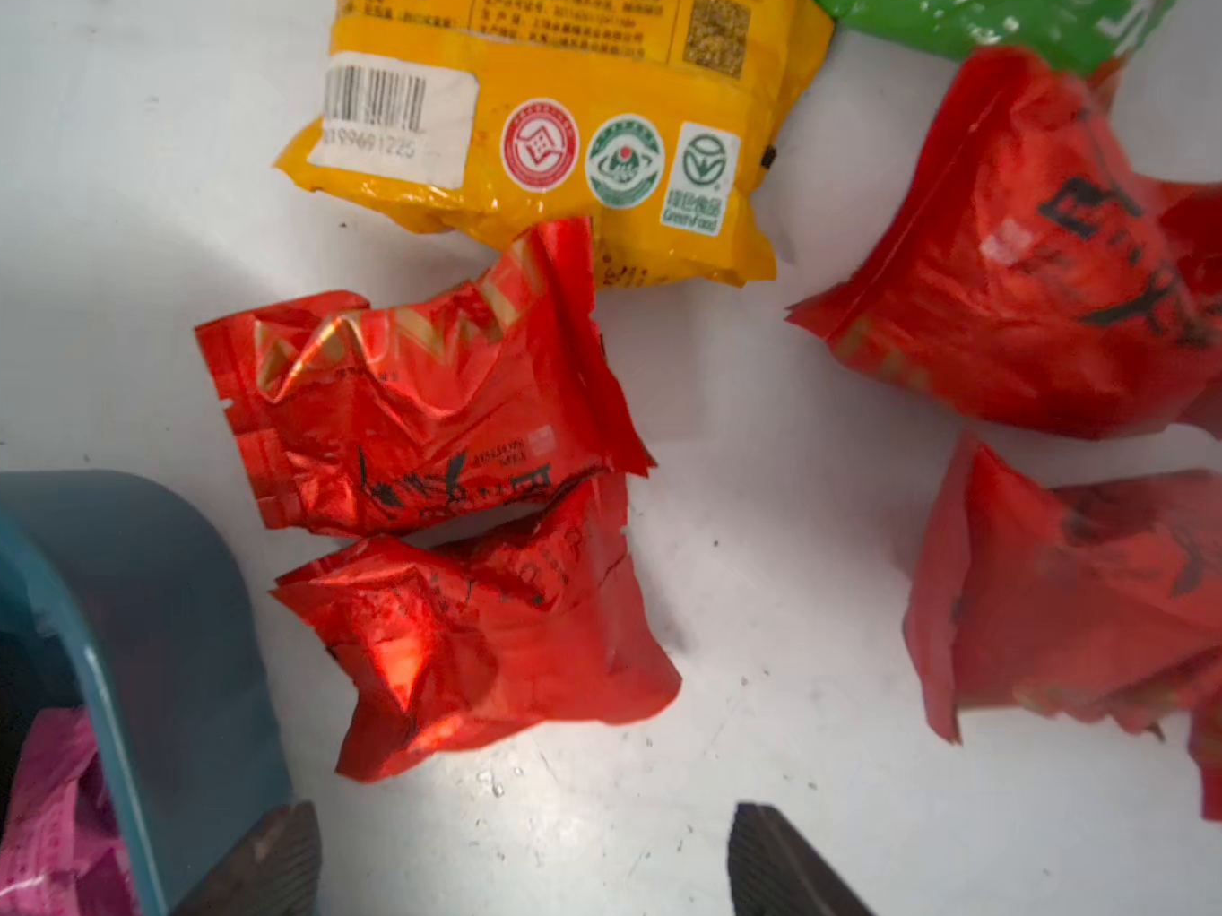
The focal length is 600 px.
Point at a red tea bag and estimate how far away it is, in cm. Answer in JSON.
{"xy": [489, 635], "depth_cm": 12.1}
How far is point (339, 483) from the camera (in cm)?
13.4
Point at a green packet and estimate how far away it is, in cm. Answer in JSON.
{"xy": [1080, 12], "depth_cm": 10.6}
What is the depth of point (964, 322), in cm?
10.5
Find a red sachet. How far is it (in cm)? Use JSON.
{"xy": [411, 415], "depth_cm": 11.8}
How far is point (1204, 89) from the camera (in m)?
0.125
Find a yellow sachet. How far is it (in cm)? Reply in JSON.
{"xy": [537, 90], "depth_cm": 11.7}
